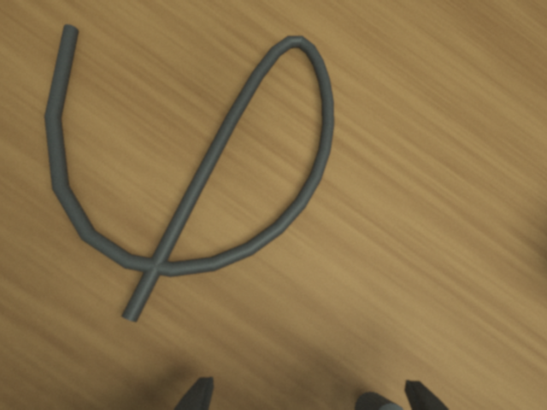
- Camera-wise, the point at (108, 296) or the point at (443, 202), which is closer?
a: the point at (108, 296) b: the point at (443, 202)
- a
- Tell me the distance from the camera to the point at (102, 155).
a: 33.3 centimeters b: 4.5 centimeters c: 17.0 centimeters d: 8.7 centimeters
- c
- Identify the one closer to the camera: the point at (139, 349) or the point at (505, 29).
a: the point at (139, 349) b: the point at (505, 29)
- a
- Find the distance between the point at (307, 184) and the camera.
a: 17.7 centimeters b: 147.7 centimeters c: 72.8 centimeters d: 35.9 centimeters
- a
- The point at (118, 240) — depth?
a: 9.9 centimeters b: 16.2 centimeters c: 6.1 centimeters
- b
- how far is the point at (118, 240) from the point at (139, 349) in real life
a: 11.6 centimeters b: 18.0 centimeters c: 7.5 centimeters d: 4.8 centimeters
- d
- I'm wondering how far the point at (307, 184) is from the point at (108, 296).
a: 10.3 centimeters b: 5.4 centimeters c: 2.8 centimeters
- a
